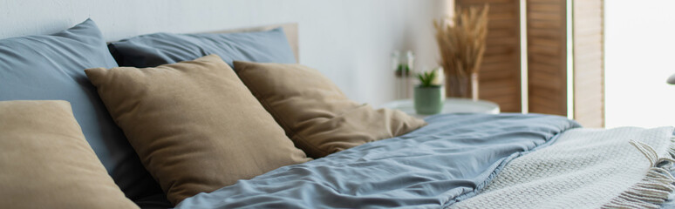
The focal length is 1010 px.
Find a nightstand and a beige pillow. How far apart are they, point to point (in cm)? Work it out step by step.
Nightstand: pixel (448, 106), depth: about 404.9 cm
Beige pillow: pixel (194, 124), depth: about 250.3 cm
Gap in the image plane: about 79.9 cm
Depth gap = 404.9 - 250.3 = 154.6 cm
Total distance = sqrt(gap in the image plane^2 + depth gap^2) = sqrt(79.9^2 + 154.6^2) = 174.0 cm
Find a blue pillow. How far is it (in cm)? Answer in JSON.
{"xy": [203, 47], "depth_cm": 293.2}
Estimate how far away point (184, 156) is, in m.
2.46
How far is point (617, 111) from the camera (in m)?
4.54
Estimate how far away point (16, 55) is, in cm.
242.7
